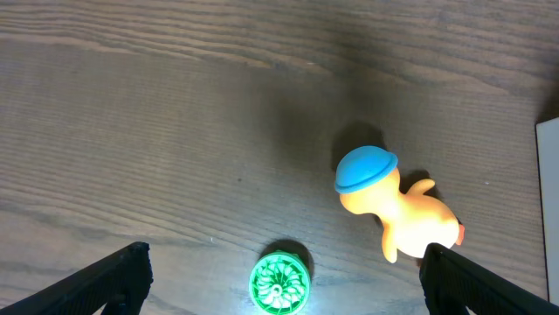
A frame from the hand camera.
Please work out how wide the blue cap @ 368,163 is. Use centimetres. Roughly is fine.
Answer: 3 centimetres
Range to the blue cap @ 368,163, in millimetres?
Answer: 213 millimetres
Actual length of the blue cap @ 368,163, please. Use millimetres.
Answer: 47 millimetres
